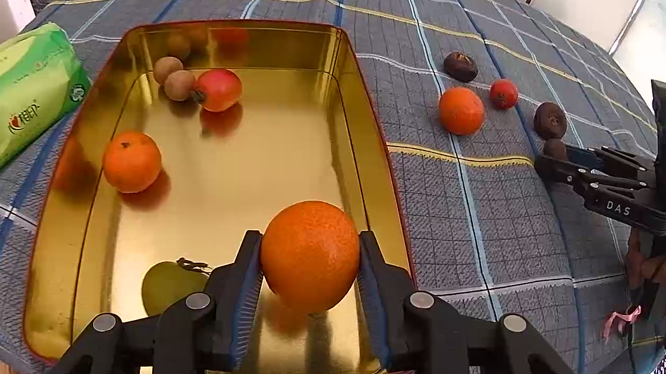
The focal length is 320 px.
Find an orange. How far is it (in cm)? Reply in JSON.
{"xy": [311, 242], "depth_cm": 9.7}
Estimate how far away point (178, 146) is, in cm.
20.8
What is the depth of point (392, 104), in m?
0.259
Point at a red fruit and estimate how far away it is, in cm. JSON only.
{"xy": [218, 88], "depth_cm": 21.1}
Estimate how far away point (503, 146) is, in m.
0.251
